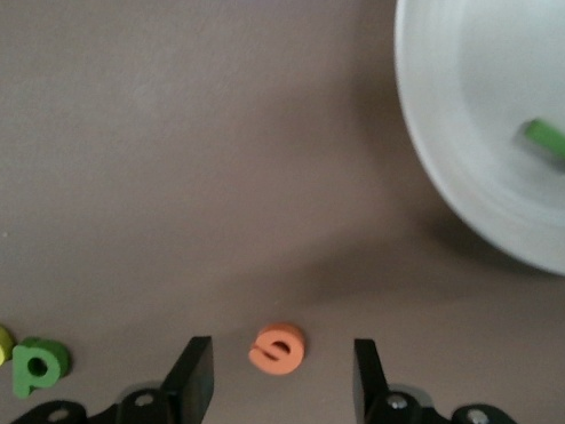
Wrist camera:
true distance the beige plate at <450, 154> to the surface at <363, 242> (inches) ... 2.3
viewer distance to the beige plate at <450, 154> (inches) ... 6.8
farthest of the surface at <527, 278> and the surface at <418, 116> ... surface at <527, 278>
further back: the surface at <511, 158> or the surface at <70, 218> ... surface at <70, 218>
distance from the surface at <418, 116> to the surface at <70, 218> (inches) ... 6.6
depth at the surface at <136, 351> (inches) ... 9.3
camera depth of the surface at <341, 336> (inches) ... 8.8
